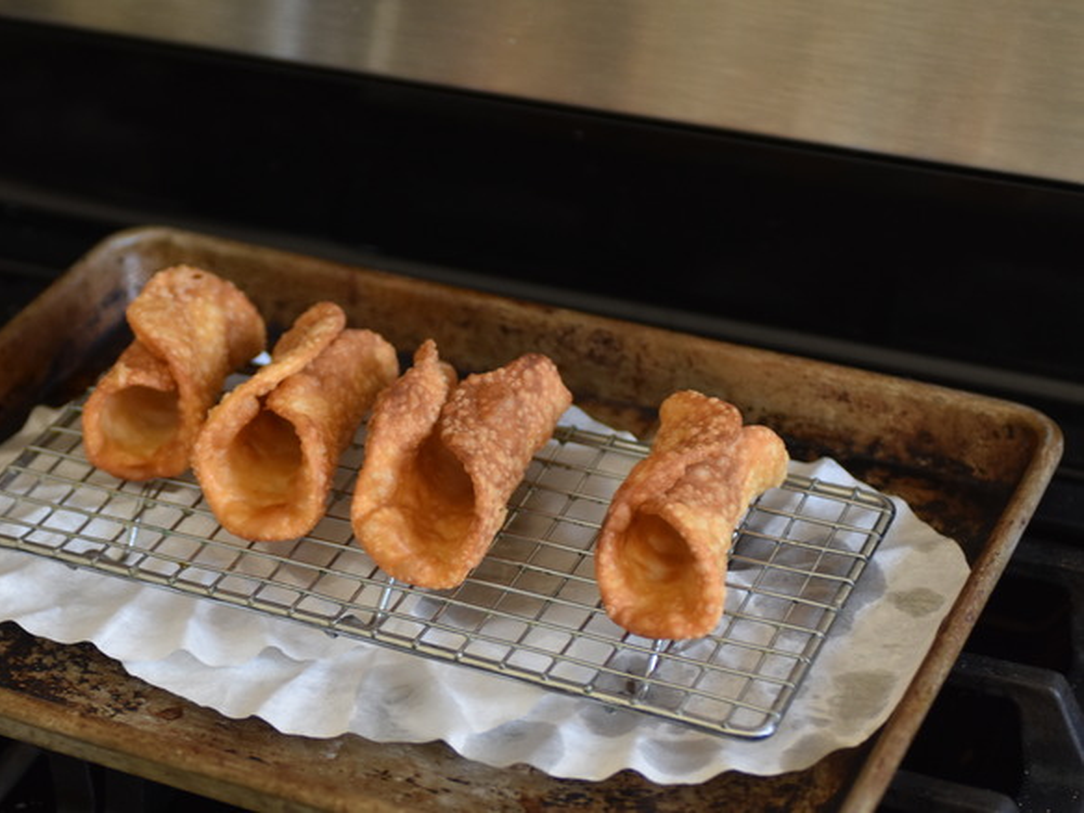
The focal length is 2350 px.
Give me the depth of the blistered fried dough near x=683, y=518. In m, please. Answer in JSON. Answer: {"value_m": 0.827}
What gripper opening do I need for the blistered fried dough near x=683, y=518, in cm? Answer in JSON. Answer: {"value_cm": 4.4}
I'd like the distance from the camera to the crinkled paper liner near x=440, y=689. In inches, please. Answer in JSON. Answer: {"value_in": 33.2}
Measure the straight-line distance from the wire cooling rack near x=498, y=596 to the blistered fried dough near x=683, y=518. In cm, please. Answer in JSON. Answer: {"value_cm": 8.9}
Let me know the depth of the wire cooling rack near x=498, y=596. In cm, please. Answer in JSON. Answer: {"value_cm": 88.2}
